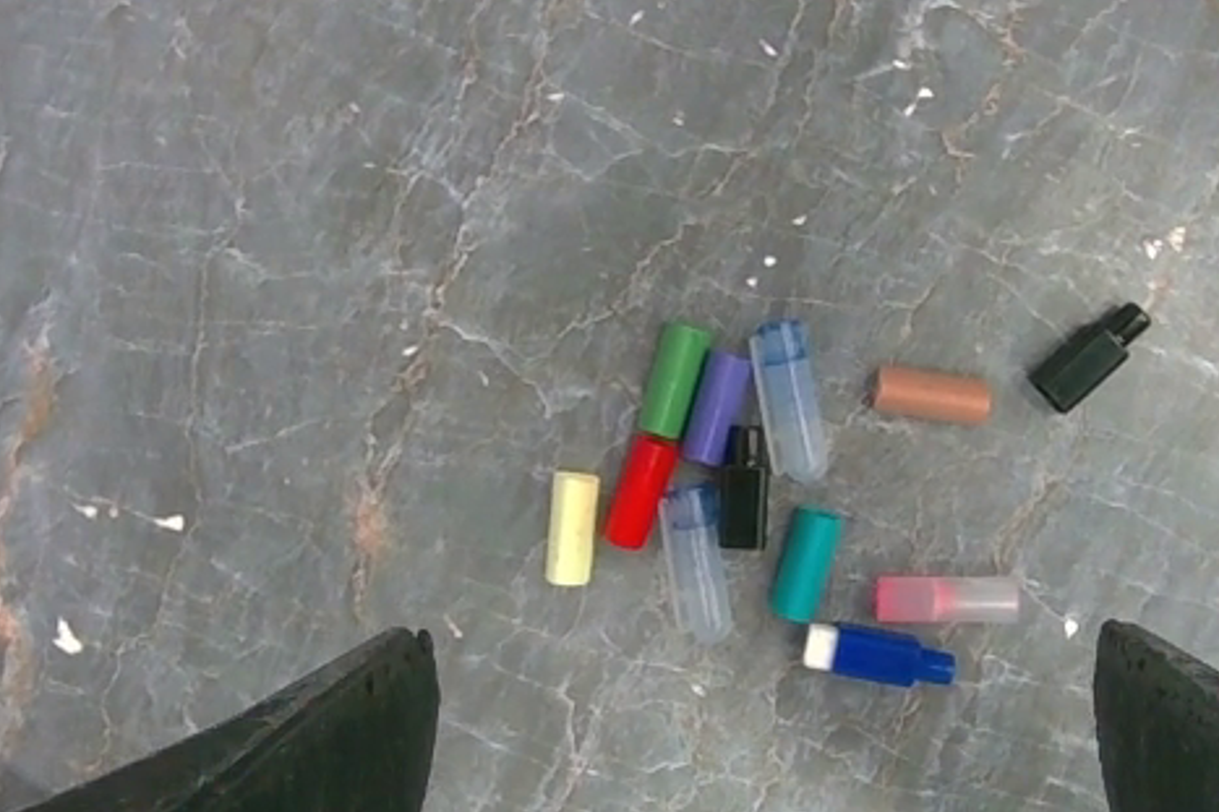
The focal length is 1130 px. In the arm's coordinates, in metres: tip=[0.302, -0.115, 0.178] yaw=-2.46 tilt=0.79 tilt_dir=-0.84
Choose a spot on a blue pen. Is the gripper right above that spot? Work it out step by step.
Blue pen: at (867, 654)
Where the gripper would land: (794, 517)
Offset right in the image ≈ 0.020 m
Offset up in the image ≈ -0.037 m
Image right, in the arm's axes = (cos(yaw), sin(yaw)) = (cos(-2.46), sin(-2.46)) = (-0.777, -0.630)
Image up, in the arm's axes = (-sin(yaw), cos(yaw)) = (0.630, -0.777)
Move = offset right × image right + offset up × image up = 0.020 × (-0.777, -0.630) + (-0.037) × (0.630, -0.777) = (-0.039, 0.016) m
New position = tip + move = (0.302, -0.115) + (-0.039, 0.016) = (0.263, -0.099) m
Distance to move = √((-0.039)² + 0.016²) = 0.042 m
Lined up (within 0.02 m)? 0.042 ≥ 0.02, so no
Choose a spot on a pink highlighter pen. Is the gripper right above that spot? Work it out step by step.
Pink highlighter pen: at (922, 601)
Where the gripper would land: (794, 517)
Offset right in the image ≈ 0.035 m
Offset up in the image ≈ -0.023 m
Image right, in the arm's axes = (cos(yaw), sin(yaw)) = (cos(-2.46), sin(-2.46)) = (-0.777, -0.630)
Image up, in the arm's axes = (-sin(yaw), cos(yaw)) = (0.630, -0.777)
Move = offset right × image right + offset up × image up = 0.035 × (-0.777, -0.630) + (-0.023) × (0.630, -0.777) = (-0.042, -0.004) m
New position = tip + move = (0.302, -0.115) + (-0.042, -0.004) = (0.260, -0.119) m
Distance to move = √((-0.042)² + (-0.004)²) = 0.042 m
Lined up (within 0.02 m)? 0.042 ≥ 0.02, so no
